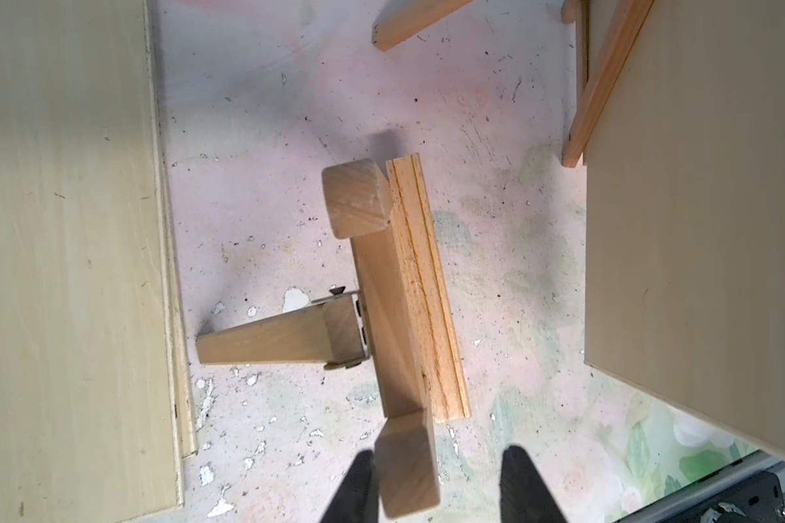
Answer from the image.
Left of the end effector or right of it, where's the plywood board at [5, 426]?
=> left
What direction, left or right, puts the gripper in line with the wooden easel at [378, 209]?
=> left
How far does the arm still need to advance before the fingertips are even with the wooden easel at [378, 209]?
=> 4.1 cm
